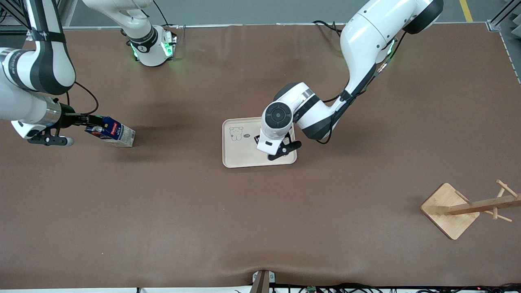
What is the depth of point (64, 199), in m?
1.069
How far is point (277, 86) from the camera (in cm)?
123.1
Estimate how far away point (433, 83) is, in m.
1.228
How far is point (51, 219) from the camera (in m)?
1.042
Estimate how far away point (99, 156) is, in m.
1.131
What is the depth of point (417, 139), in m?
1.129
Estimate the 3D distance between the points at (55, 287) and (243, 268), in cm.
67.2
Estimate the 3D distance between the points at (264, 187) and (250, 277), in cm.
32.8
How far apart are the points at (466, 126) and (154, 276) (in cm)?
138.8
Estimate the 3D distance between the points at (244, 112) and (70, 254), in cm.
86.3
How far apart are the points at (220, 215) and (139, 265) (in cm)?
33.8
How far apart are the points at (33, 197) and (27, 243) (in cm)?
17.7
